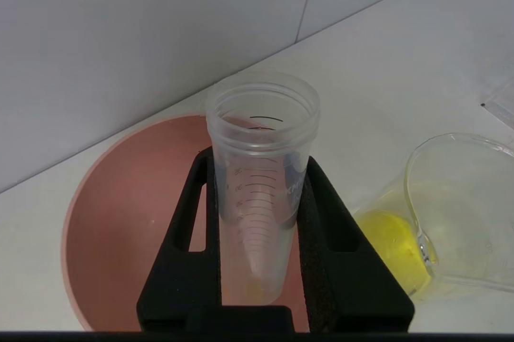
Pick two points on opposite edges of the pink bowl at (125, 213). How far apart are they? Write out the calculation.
Actual size ≈ 12.4 cm
Edge pixels: (82, 325), (160, 122)
Size in the image = √((160 − 82)² + (325 − 122)²) = 217 px
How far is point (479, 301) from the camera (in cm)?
23.4
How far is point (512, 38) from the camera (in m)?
0.375
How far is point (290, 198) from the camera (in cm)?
10.4
